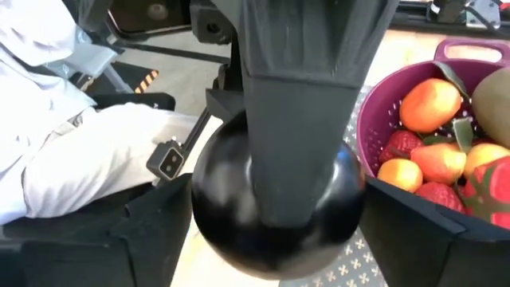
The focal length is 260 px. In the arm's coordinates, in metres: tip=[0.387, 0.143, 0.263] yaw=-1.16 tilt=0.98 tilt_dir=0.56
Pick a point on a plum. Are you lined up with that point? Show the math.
Plum: pixel (220, 191)
Spot straight below the gripper: (278, 186)
Gap right in the image ≈ -0.015 m
Gap up in the image ≈ -0.012 m
Image right, in the arm's axes = (cos(yaw), sin(yaw)) = (cos(-1.16), sin(-1.16)) = (0.399, -0.917)
Image up, in the arm's axes = (-sin(yaw), cos(yaw)) = (0.917, 0.399)
Move = gap right × image right + gap up × image up = -0.015 × (0.399, -0.917) + (-0.012) × (0.917, 0.399) = (-0.017, 0.009) m
Goal = tip + move = (0.387, 0.143) + (-0.017, 0.009) = (0.370, 0.152) m
Length of the move = √((-0.017)² + 0.009²) = 0.019 m
Lined up (within 0.02 m)? 0.019 < 0.02, so yes
